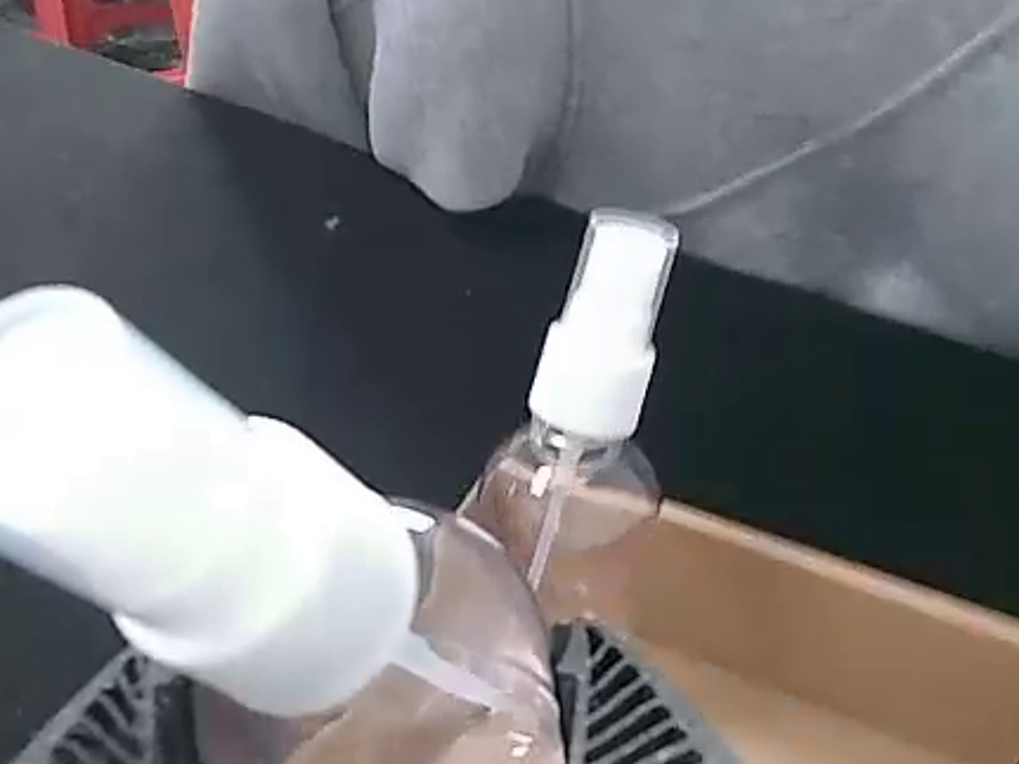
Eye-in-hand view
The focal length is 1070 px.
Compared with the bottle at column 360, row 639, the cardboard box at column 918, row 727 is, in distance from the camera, farther.
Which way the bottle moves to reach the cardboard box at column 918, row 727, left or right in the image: right.
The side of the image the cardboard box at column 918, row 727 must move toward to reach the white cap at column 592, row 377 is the left.
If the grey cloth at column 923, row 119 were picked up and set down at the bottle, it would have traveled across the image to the left.
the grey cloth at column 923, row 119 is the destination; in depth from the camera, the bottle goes farther
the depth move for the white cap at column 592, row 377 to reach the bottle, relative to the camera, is closer
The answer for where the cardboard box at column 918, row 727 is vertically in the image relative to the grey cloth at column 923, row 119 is down.
